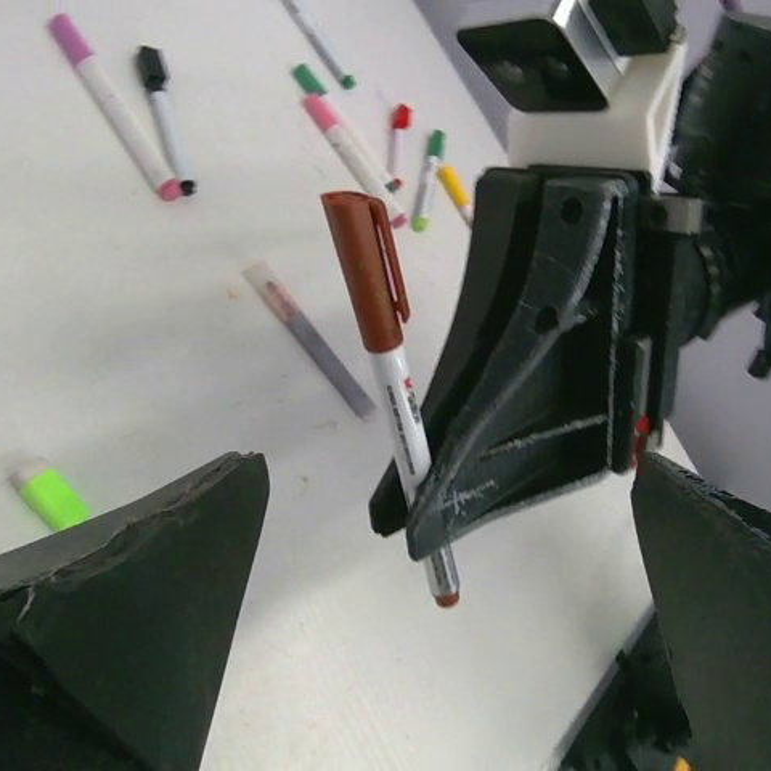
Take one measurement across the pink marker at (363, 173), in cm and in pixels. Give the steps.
True span ≈ 12.5 cm
Edge pixels: (309, 95), (401, 226)
Span in pixels = √((401 − 309)² + (226 − 95)²) = 160 px
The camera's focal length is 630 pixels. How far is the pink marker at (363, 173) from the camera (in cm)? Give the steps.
Distance = focal length × true span / span in pixels = 630 × 12.5 / 160 = 49.2 cm
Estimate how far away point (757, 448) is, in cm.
66.5
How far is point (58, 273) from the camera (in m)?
0.30
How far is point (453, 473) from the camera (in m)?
0.19
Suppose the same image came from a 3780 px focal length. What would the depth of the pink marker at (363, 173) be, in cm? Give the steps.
Distance = focal length × true span / span in pixels = 3780 × 12.5 / 160 = 295.3 cm
